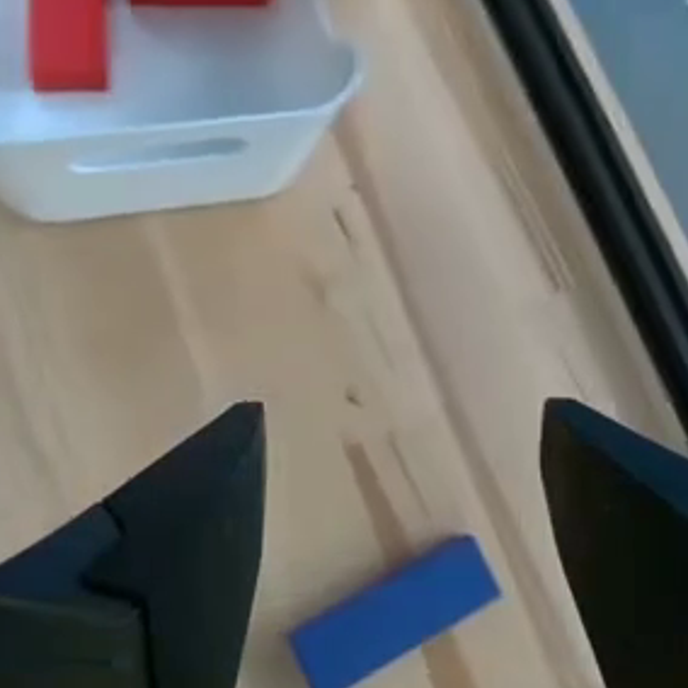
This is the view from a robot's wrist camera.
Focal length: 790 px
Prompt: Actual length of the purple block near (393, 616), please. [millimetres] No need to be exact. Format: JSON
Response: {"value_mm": 75}

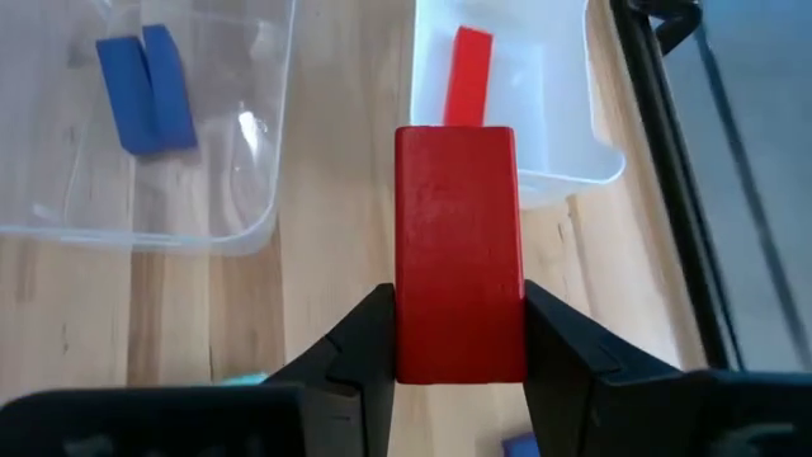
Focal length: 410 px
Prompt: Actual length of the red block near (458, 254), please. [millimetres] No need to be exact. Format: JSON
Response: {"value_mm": 59}

